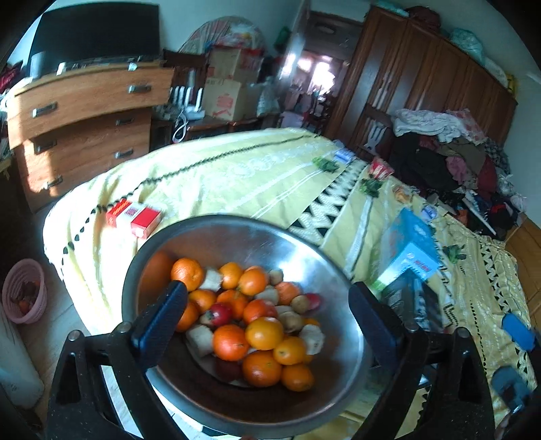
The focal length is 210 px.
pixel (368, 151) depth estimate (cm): 176.6
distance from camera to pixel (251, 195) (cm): 48.8
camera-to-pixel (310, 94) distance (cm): 380.5
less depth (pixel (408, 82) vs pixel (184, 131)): pixel (184, 131)
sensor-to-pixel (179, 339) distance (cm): 18.6
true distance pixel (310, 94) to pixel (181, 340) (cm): 477.4
